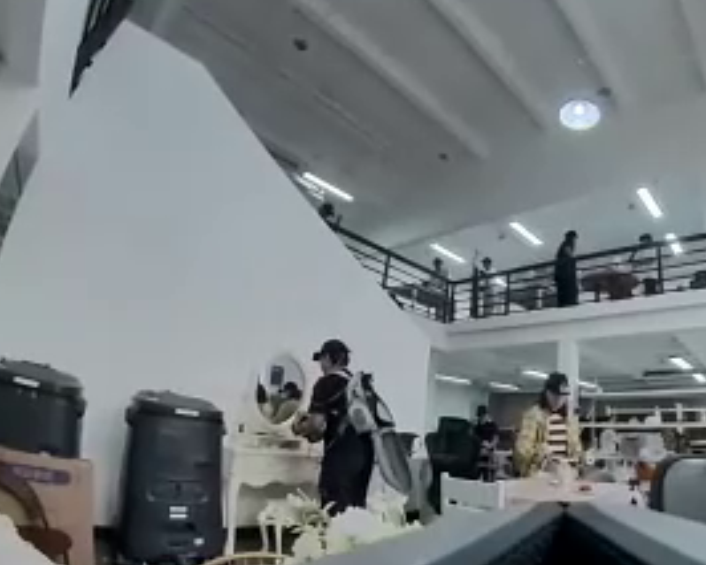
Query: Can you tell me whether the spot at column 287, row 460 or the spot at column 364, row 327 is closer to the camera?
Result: The spot at column 287, row 460.
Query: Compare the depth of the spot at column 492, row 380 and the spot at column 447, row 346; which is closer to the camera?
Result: The spot at column 447, row 346.
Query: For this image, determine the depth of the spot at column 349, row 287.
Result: Approximately 4.25 meters.
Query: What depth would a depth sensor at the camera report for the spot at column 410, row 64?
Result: Approximately 6.03 meters.
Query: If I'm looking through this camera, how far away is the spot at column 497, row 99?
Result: Approximately 6.04 meters.
